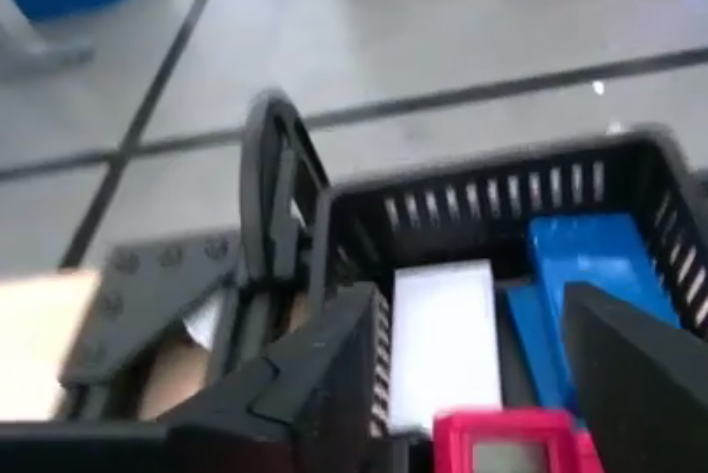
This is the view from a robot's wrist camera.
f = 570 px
> To tow the white block at (441, 326) farther from the blue block at (594, 259), which way should the robot drag it, left or right?
left
> Suppose a robot drags the black bin at (673, 213) a little to the left. Relative to the image, is that toward the centre or away from the centre?
toward the centre
> One person says the blue block at (594, 259) is left of the red block at (452, 442) in the camera view; another says right. Which word did the correct person use: right or left?
right
